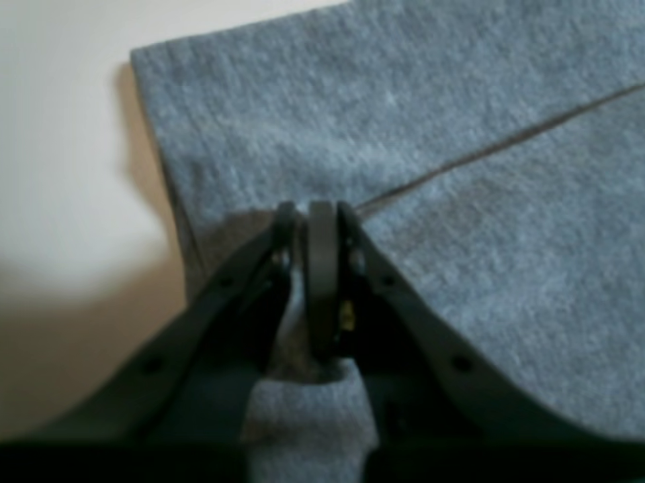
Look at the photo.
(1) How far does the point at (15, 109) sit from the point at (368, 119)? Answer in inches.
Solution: 5.2
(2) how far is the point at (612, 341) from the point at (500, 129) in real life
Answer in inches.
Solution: 3.6
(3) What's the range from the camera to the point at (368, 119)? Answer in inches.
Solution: 5.1
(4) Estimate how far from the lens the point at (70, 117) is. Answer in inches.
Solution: 5.2
